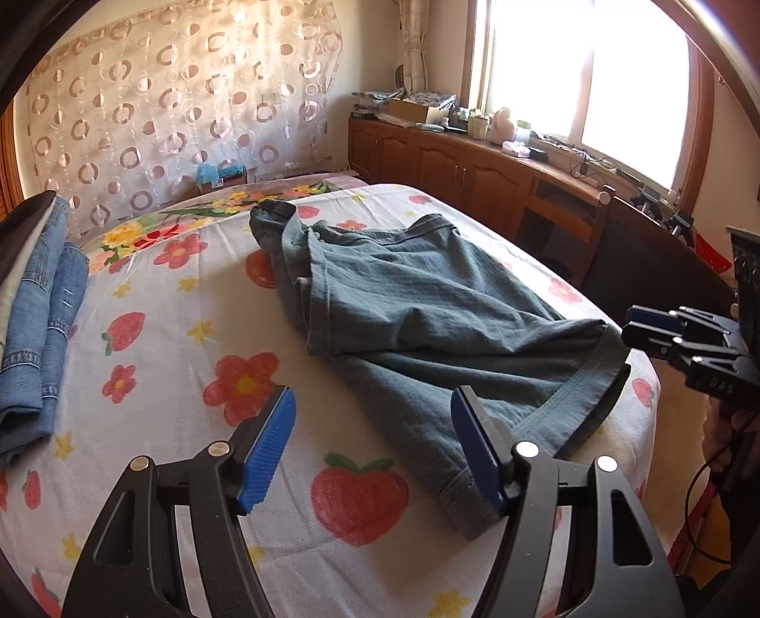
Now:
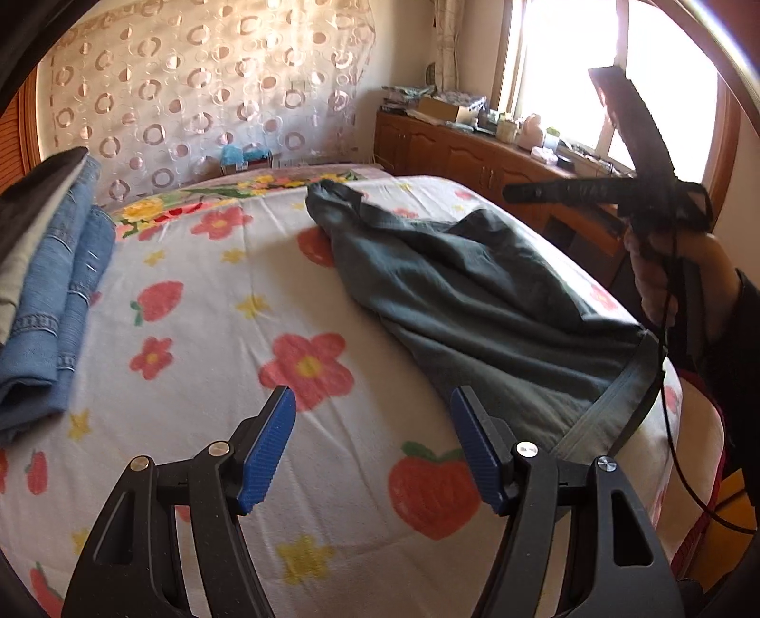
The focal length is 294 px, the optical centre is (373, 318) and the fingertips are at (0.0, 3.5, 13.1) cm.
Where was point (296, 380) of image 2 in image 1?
[233, 398]
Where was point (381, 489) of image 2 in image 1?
[303, 497]
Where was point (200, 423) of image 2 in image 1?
[157, 439]
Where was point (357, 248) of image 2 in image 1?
[294, 268]
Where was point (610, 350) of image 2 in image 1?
[567, 348]
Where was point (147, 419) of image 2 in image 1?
[116, 437]
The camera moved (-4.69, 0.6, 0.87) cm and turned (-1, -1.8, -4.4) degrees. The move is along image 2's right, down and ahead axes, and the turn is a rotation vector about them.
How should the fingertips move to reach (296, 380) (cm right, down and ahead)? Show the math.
Match in image 1: (233, 398)
Lens distortion: too large to triangulate
Depth by eye ≈ 18.0 cm
Right of the camera ≈ -4.9 cm
Down from the camera ≈ 3.9 cm
Offset = (right, down, depth) - fingertips = (-4.9, 3.9, 18.0) - (0.0, 3.5, 13.1) = (-4.9, 0.4, 4.9) cm
Between the fingers? no
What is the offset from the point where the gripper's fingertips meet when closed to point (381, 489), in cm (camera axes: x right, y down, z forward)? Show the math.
Match in image 1: (303, 497)
Lens distortion: too large to triangulate
Depth by eye ≈ 13.7 cm
Right of the camera ≈ 0.4 cm
Down from the camera ≈ 9.0 cm
Offset = (right, down, depth) - fingertips = (0.4, 9.0, 13.7) - (0.0, 3.5, 13.1) = (0.4, 5.5, 0.6) cm
Between the fingers? no
